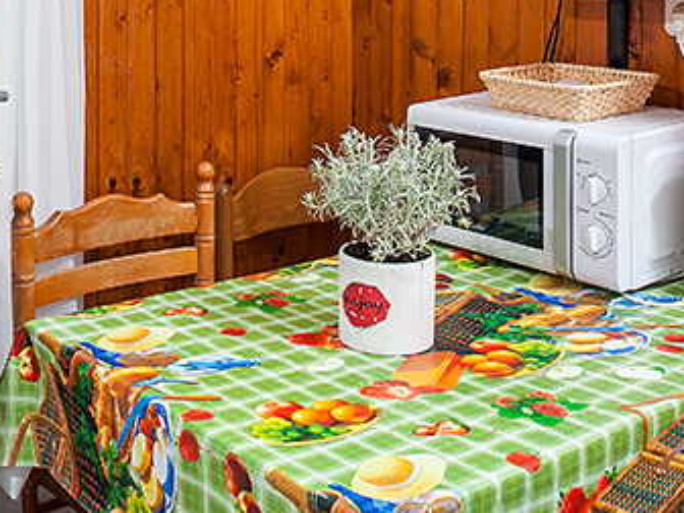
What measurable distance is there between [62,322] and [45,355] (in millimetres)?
76

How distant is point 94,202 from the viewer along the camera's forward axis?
2.05 metres

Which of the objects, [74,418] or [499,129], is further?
[499,129]

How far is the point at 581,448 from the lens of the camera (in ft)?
4.43

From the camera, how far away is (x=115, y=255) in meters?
2.47

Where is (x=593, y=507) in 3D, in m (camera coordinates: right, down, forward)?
(0.28, 0.28, 1.38)

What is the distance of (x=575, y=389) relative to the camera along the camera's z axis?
1.53 m

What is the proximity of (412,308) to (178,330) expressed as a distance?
1.18 ft

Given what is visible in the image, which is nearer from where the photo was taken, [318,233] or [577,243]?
[577,243]

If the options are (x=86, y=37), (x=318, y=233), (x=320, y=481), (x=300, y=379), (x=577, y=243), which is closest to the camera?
(x=320, y=481)

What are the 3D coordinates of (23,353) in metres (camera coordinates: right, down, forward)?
(-0.49, 0.15, 1.76)

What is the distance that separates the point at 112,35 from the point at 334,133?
0.66m

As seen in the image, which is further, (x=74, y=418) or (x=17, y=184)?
(x=17, y=184)

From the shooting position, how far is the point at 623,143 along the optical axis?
6.11ft

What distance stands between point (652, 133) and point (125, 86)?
1.07 metres

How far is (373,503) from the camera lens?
120 cm

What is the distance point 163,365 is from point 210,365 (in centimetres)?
6

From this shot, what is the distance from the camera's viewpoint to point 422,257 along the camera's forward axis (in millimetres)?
1661

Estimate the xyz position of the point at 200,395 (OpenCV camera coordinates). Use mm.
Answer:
(-180, 177, 1484)

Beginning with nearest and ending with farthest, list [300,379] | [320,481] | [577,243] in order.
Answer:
1. [320,481]
2. [300,379]
3. [577,243]

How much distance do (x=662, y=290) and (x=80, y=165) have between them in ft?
3.50

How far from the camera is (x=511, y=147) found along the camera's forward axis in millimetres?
2035

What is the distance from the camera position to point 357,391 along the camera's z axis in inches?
59.7
